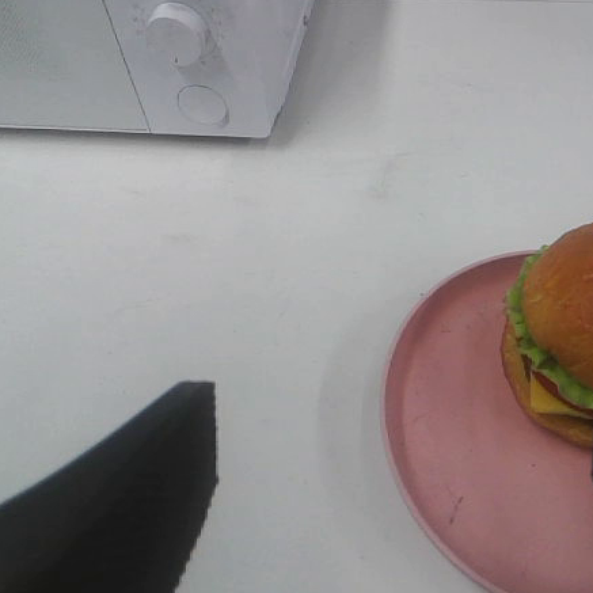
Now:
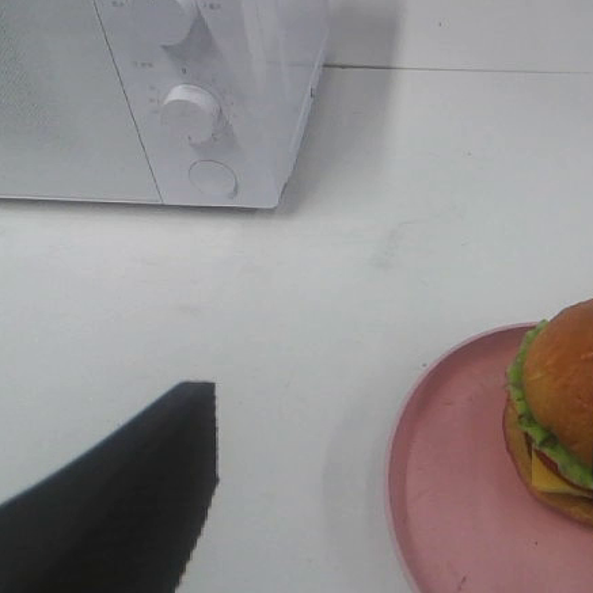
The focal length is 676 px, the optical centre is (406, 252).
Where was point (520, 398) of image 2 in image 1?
[519, 321]
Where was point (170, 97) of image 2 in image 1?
[154, 15]
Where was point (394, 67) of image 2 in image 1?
out of view
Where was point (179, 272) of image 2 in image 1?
[170, 202]
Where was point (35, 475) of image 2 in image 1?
[28, 402]
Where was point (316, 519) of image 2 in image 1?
[313, 443]
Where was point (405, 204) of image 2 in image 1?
[402, 134]
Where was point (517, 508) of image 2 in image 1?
[515, 432]
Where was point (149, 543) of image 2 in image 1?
on the gripper
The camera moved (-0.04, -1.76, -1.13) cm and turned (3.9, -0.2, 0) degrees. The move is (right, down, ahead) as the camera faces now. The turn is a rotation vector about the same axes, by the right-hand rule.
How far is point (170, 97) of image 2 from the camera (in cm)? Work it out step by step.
Same point in image 1: (154, 15)
Lens distortion: small
With the camera's turn undone = (154, 15) rotated by (-3.9, 0.2, 0) degrees = (162, 66)
Shift in y = 66 − 97 = -31 px
Pixels from centre = 66 − 252 = -186 px
Depth = (focal length × move down − pixels from centre × move ahead) ÷ shift = (676 × (-1.76) − (-186) × (-1.13)) ÷ (-31) = (-1189.76 − 210.18) ÷ (-31) = -1399.94 ÷ (-31) = 45.2 cm
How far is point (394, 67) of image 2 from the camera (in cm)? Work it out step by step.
Same point in image 1: out of view, so can't triangulate
Estimated depth ≈ 72.1 cm
